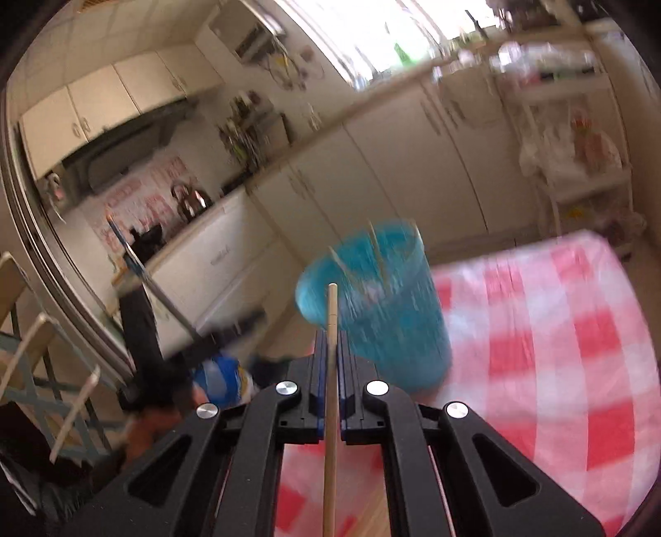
Find the real distance, not the image one, between the spot at pixel (156, 238) and the spot at pixel (193, 283).
390 mm
Give me the direct distance from the spot at pixel (299, 355) to the spot at pixel (174, 112).
1680 mm
Depth-wise, how much farther is the spot at pixel (255, 180) than the spot at pixel (402, 310)?
1139 mm
How long would a straight line from the spot at pixel (342, 202) to the spot at pixel (402, 310) be?
1077 mm
Estimate depth: the spot at pixel (193, 283).
1118 mm
does the spot at pixel (299, 355) exceed 2000 mm in distance from the camera
nope
what depth is the spot at pixel (342, 202) at
1195 mm
quick q: the spot at pixel (174, 112) under 2000 mm from the cam?
yep
